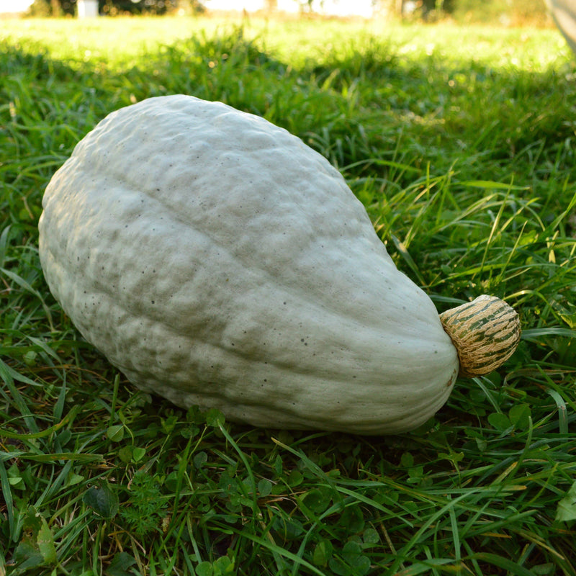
1. What's your best estimate of how long the squash @ [248, 275] is?
A: 13.7 inches
B: 65.4 inches
C: 142.8 inches
D: 30.0 inches
A
2. Work out how far the squash @ [248, 275] is from the camera's viewpoint.
A: 24.4 inches
B: 46.3 inches
A
3. Tell me the distance between the squash @ [248, 275] and the squash stem @ [482, 334].
A: 7.4 inches
B: 4.5 inches
A
